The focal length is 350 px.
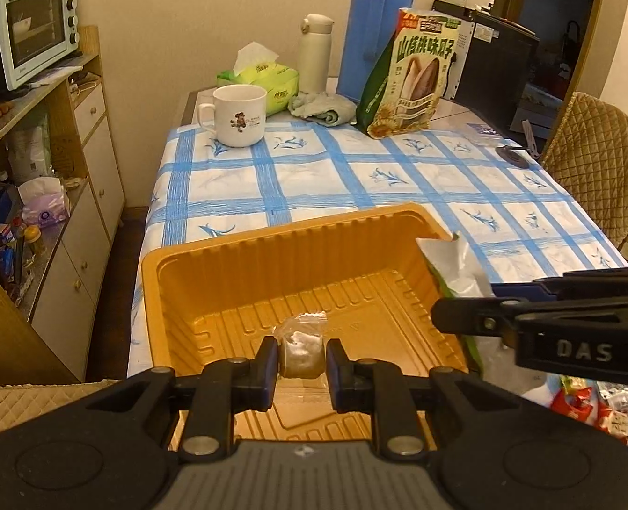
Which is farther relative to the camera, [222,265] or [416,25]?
[416,25]

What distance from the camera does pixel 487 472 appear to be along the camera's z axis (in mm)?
47

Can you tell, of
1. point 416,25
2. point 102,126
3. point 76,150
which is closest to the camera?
point 416,25

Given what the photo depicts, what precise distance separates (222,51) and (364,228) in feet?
3.539

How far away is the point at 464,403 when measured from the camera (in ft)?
0.235

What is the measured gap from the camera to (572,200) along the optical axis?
58.5cm

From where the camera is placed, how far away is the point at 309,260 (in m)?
0.321

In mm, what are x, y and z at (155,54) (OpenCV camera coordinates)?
(-562, -723, 1004)

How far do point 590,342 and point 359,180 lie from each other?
1.421ft

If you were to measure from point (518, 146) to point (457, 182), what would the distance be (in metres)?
0.350

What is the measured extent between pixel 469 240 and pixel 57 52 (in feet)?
3.986

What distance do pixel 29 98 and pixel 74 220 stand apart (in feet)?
1.306

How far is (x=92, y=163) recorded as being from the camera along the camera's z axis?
0.990 m

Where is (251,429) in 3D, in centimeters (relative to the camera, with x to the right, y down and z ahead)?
(-4.6, 13.1, 23.4)

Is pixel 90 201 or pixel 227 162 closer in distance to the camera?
pixel 227 162

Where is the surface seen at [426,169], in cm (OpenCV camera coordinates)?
(18.8, -14.3, 55.1)

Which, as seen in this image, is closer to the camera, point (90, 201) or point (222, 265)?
point (222, 265)

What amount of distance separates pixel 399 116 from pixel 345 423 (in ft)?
1.782

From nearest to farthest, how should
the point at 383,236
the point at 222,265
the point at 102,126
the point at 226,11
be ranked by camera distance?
1. the point at 222,265
2. the point at 383,236
3. the point at 226,11
4. the point at 102,126

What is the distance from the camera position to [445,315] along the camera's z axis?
0.173 metres

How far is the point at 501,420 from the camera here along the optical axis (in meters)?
0.061

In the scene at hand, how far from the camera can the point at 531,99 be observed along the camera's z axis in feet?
9.682

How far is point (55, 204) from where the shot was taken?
744 millimetres
